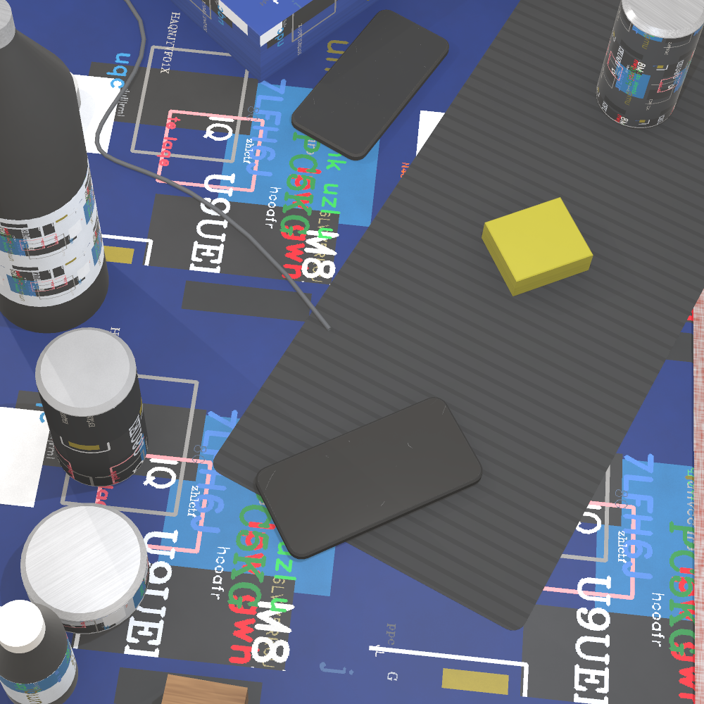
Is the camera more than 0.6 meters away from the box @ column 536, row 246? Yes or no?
Yes.
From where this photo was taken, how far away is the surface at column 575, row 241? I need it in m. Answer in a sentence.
Measured from the camera, the surface at column 575, row 241 is 1.24 meters away.
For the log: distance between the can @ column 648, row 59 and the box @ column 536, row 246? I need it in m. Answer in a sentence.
Measured point to point, the can @ column 648, row 59 and the box @ column 536, row 246 are 0.17 meters apart.
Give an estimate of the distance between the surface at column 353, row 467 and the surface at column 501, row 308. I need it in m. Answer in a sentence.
The actual distance between the surface at column 353, row 467 and the surface at column 501, row 308 is close to 0.18 meters.
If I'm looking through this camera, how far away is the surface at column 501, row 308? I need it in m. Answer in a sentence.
From the viewpoint of this photo, the surface at column 501, row 308 is 1.23 meters away.
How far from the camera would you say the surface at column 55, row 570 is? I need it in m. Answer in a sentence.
The picture puts the surface at column 55, row 570 at a depth of 1.08 meters.
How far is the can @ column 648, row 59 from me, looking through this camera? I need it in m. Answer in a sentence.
From the viewpoint of this photo, the can @ column 648, row 59 is 1.24 meters away.
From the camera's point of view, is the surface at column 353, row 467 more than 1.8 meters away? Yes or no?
No.
